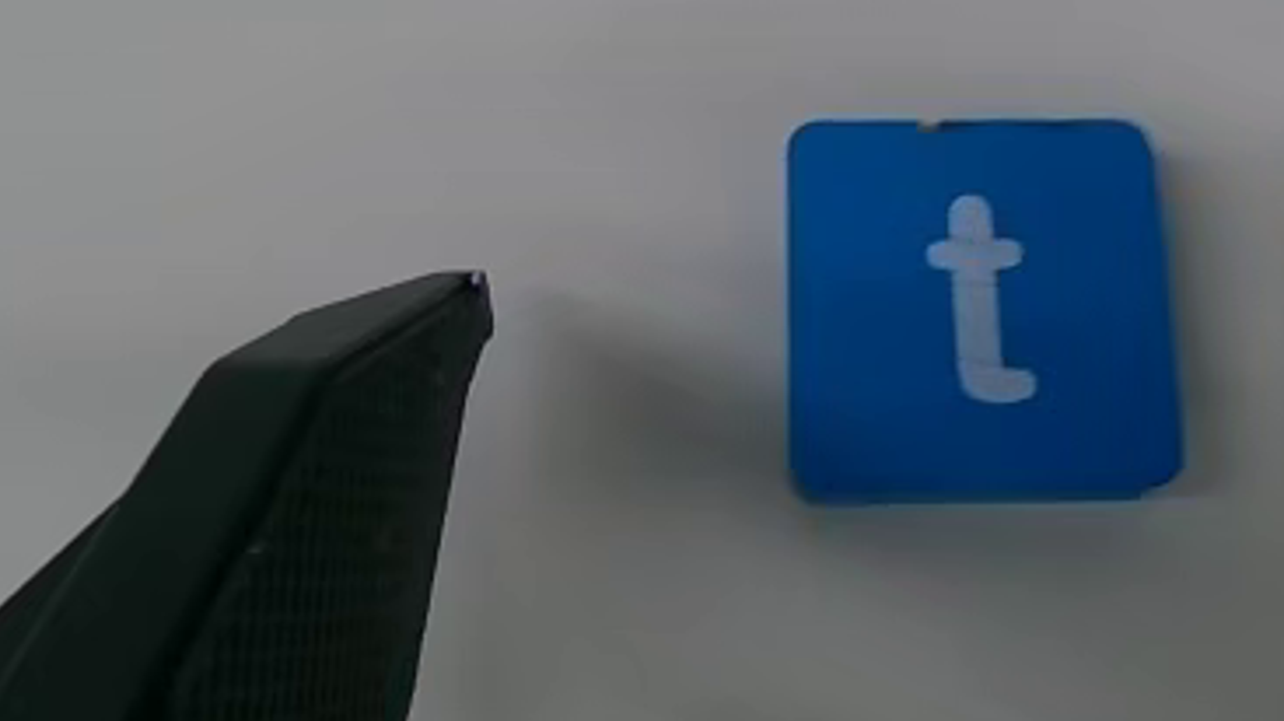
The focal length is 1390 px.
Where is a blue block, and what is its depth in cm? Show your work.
Pixel: (977, 267)
Opposite edges: (788, 314), (1170, 308)
Size in pixels = √((1170 - 788)² + (314 - 308)²) = 382 px
Actual size ≈ 3.2 cm
Distance from the camera = focal length × actual size / size in pixels = 1390 × 3.2 / 382 = 11.6 cm
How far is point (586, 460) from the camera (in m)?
0.12
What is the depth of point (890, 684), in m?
0.11
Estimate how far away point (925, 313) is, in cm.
11.3
